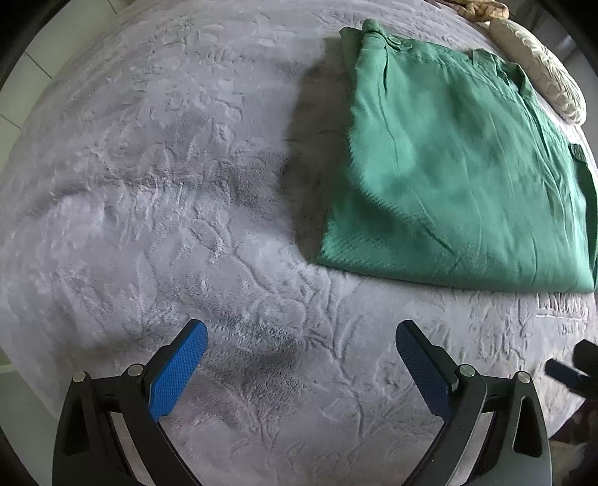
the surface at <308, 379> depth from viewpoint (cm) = 13.3
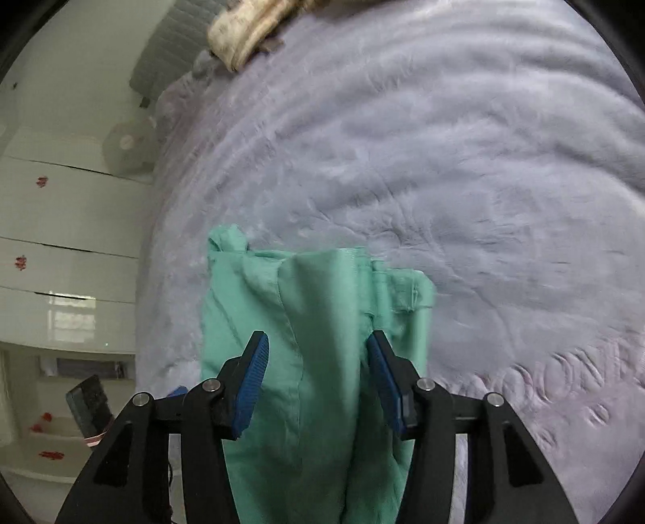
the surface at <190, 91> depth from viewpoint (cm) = 87.7
